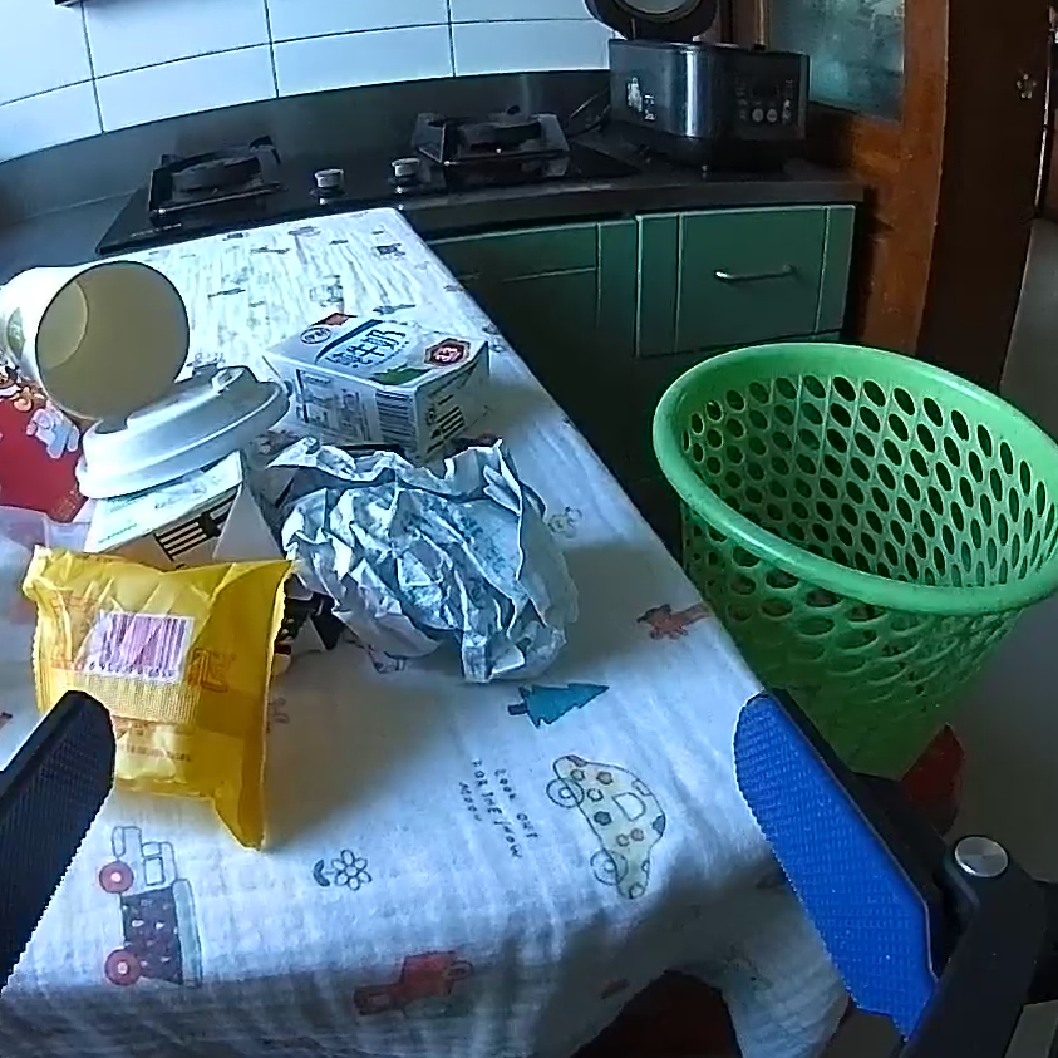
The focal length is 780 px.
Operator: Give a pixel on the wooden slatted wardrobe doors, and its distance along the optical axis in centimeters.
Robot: This photo doesn't show any wooden slatted wardrobe doors.
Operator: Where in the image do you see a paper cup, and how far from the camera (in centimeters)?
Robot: (107, 357), 30.2 cm
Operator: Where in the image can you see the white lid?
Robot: (182, 426)
